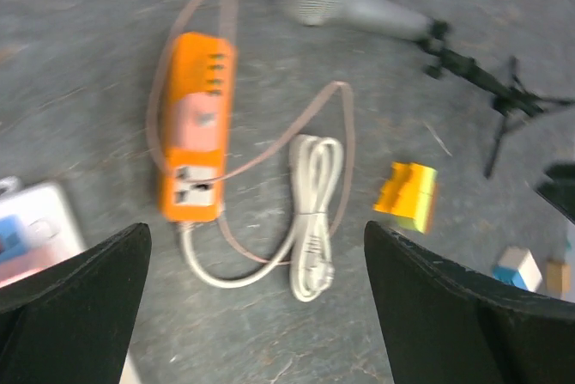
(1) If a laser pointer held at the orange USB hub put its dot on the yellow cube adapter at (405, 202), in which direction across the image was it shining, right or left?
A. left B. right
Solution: B. right
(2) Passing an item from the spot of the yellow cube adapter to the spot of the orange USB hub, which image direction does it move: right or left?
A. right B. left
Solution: B. left
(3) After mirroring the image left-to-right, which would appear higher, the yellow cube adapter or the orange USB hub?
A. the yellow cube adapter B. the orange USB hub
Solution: B. the orange USB hub
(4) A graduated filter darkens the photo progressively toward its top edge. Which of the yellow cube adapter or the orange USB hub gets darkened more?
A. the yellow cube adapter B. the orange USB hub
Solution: B. the orange USB hub
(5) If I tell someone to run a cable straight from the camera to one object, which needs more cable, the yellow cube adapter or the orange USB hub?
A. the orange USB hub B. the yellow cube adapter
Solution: B. the yellow cube adapter
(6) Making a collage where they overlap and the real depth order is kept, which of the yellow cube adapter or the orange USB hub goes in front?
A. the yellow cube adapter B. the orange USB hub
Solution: B. the orange USB hub
